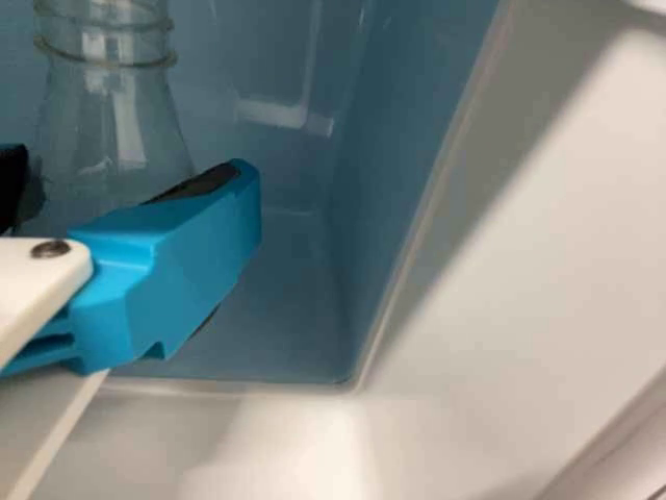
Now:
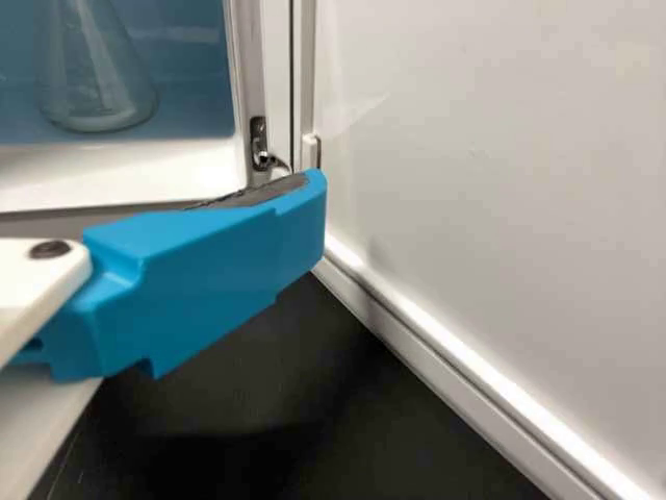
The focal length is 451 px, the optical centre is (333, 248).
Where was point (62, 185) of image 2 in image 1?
out of view
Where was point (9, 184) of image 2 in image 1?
out of view
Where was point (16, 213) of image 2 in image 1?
out of view
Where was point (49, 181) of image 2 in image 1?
out of view
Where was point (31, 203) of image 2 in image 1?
out of view
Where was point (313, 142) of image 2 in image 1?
out of view
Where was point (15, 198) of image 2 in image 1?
out of view
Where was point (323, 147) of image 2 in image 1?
out of view
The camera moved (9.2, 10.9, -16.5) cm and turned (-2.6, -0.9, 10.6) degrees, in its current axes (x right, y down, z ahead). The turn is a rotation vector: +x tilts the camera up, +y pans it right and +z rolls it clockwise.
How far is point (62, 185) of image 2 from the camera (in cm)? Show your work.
Same point in image 1: out of view, so can't triangulate
Depth ≈ 30.6 cm
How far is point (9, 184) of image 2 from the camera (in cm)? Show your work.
Same point in image 1: out of view, so can't triangulate
Depth ≈ 30.2 cm
